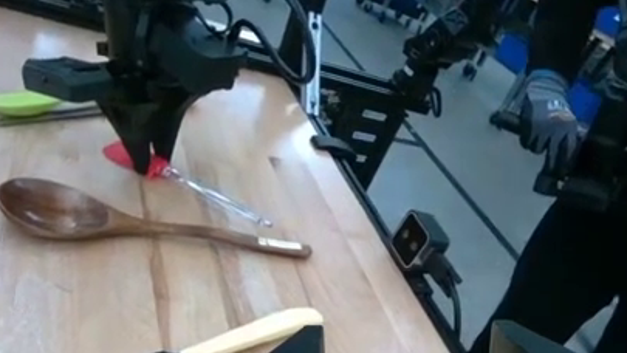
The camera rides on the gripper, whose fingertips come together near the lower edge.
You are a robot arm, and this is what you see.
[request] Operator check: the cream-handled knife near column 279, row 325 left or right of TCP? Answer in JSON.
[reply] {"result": "left"}
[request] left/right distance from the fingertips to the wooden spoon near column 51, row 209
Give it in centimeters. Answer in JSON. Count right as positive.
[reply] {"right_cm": -22.4}
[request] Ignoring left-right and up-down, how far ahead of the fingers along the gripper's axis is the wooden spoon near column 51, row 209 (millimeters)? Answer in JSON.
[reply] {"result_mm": 239}
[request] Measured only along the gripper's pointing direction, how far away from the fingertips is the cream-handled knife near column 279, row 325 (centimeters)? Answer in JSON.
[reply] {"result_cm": 21.6}
